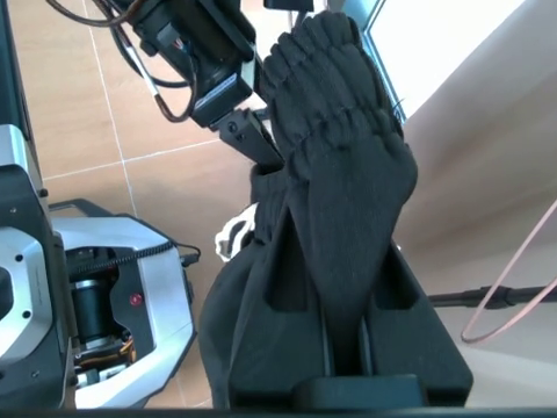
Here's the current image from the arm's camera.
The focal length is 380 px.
- more distant of the spot at pixel (144, 312) / the spot at pixel (71, 74): the spot at pixel (71, 74)
- distance from camera to the spot at pixel (91, 332): 967 mm
- the spot at pixel (65, 106) vs the spot at pixel (431, 188) nearer camera: the spot at pixel (431, 188)
- camera-to-spot at pixel (180, 361) distance: 951 mm
- camera depth of the spot at pixel (168, 393): 1137 mm
- Distance (the spot at pixel (144, 312), the spot at pixel (71, 74)): 911 mm
